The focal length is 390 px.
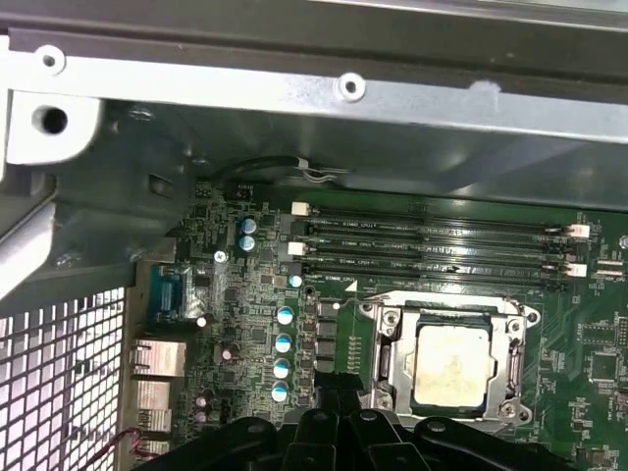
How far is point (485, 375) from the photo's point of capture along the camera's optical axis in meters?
0.213

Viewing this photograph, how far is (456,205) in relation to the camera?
21.8cm

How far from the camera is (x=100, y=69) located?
0.210 ft

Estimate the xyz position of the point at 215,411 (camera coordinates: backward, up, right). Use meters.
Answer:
(-0.208, -0.092, -0.052)

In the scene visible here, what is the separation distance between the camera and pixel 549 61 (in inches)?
2.58

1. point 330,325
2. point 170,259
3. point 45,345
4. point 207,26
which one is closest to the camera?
point 207,26

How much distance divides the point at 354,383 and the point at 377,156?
0.292ft

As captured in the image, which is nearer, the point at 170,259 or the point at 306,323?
the point at 170,259

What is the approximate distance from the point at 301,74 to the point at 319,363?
0.174 metres

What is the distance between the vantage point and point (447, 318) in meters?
0.215

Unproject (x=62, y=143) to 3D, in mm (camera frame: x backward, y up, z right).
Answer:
(-66, 17, -43)

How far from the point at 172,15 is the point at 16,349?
10.4 centimetres

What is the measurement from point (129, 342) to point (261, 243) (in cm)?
8.2

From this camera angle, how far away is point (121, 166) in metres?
0.103

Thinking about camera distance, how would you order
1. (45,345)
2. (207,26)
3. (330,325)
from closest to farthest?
1. (207,26)
2. (45,345)
3. (330,325)

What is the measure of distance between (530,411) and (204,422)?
0.184 meters

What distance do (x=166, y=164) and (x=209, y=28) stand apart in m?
0.080

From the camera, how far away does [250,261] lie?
0.707ft

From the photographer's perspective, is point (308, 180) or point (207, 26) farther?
point (308, 180)

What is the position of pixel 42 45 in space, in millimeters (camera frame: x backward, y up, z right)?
(-64, 32, -45)

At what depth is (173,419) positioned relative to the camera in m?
0.204

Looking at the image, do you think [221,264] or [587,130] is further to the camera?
[221,264]

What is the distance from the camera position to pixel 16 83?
64 millimetres
